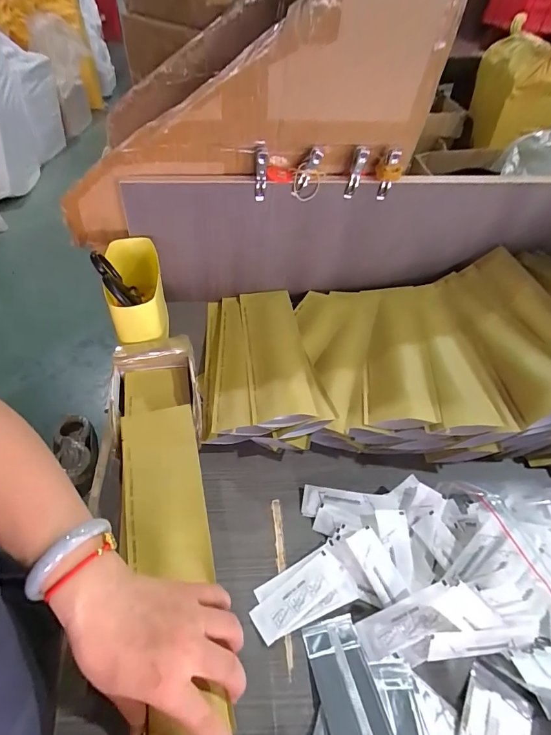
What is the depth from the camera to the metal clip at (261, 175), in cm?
47.6
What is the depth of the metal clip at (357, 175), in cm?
47.2
